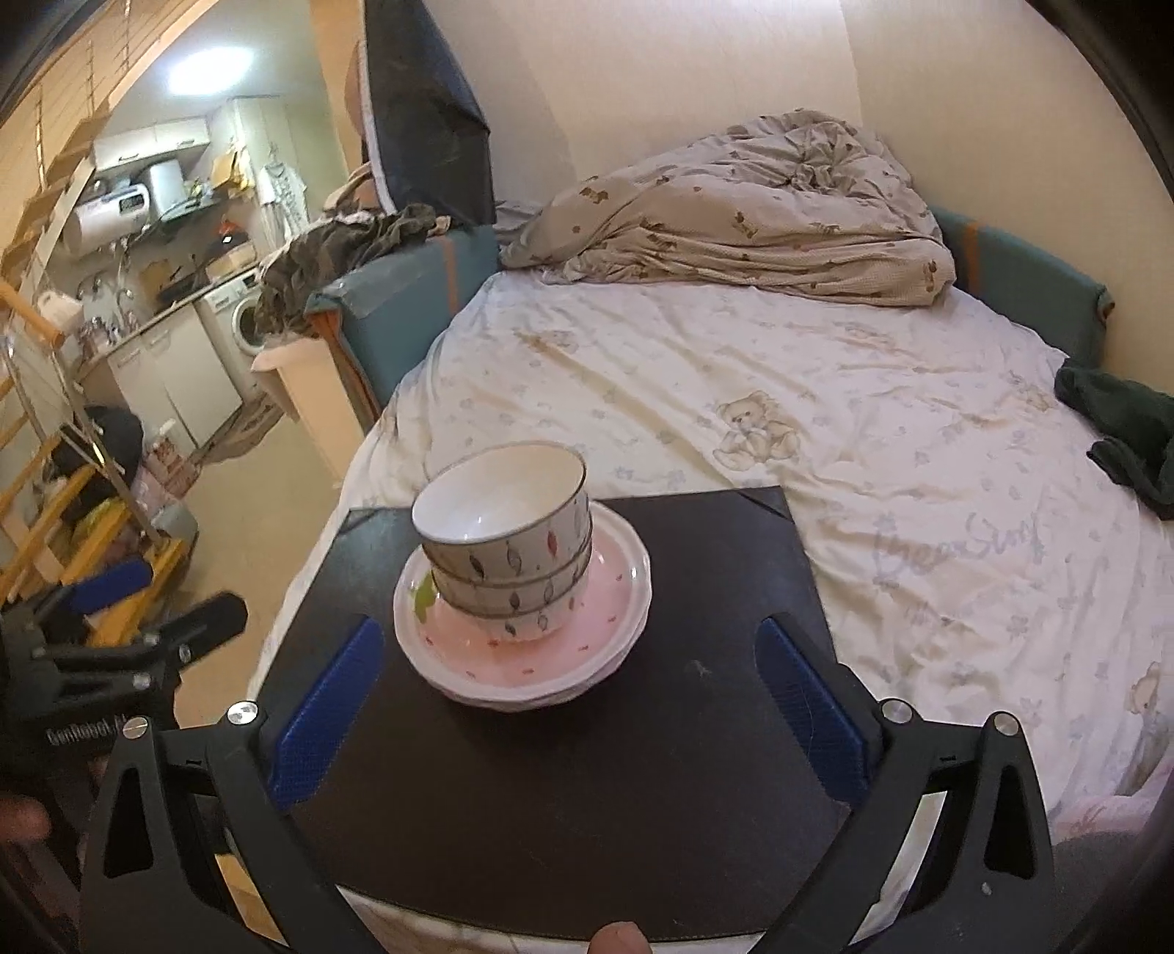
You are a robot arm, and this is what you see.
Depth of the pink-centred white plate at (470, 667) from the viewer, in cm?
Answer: 28.9 centimetres.
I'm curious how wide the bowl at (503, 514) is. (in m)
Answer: About 0.103 metres across.
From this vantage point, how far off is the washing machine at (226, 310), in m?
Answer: That's 1.908 metres.
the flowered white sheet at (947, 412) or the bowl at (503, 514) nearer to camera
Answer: The bowl sits closer.
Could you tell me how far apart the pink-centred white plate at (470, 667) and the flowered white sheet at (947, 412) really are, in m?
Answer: Somewhere around 0.618 metres.
